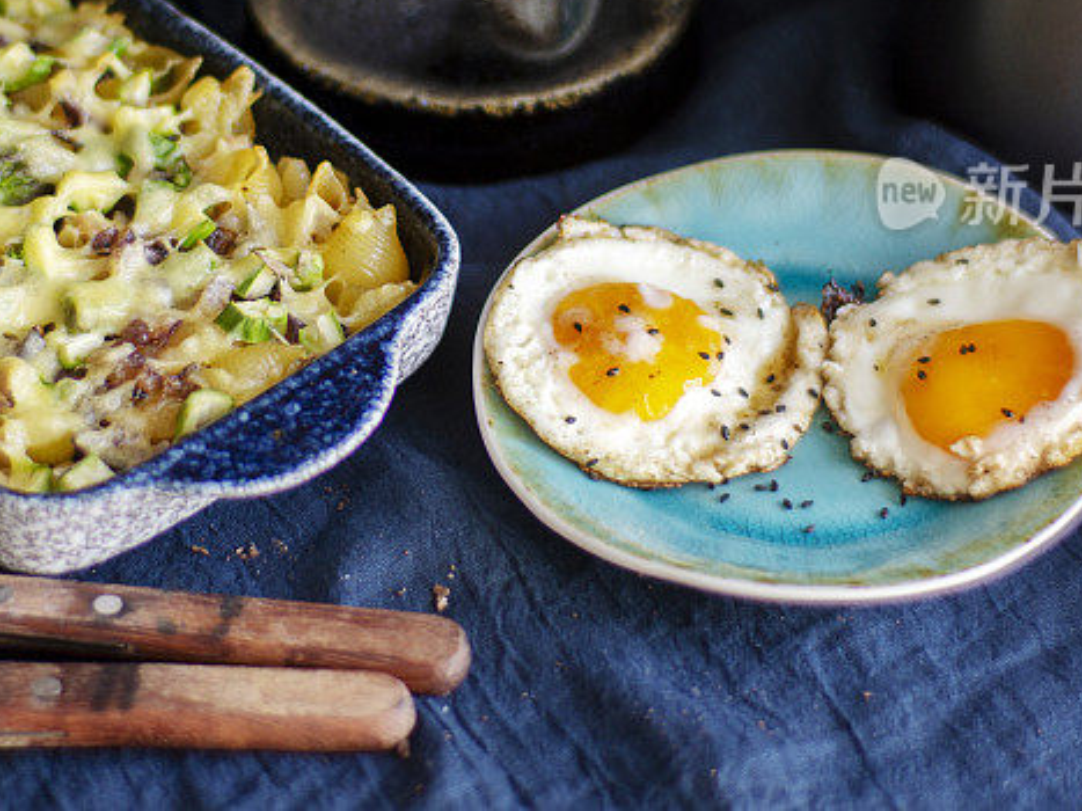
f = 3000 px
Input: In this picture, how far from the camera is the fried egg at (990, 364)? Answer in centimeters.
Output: 87.2 cm
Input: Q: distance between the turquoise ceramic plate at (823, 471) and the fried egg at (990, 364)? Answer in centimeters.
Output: 5.8 cm
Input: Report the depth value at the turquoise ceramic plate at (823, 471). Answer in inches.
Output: 34.2 in
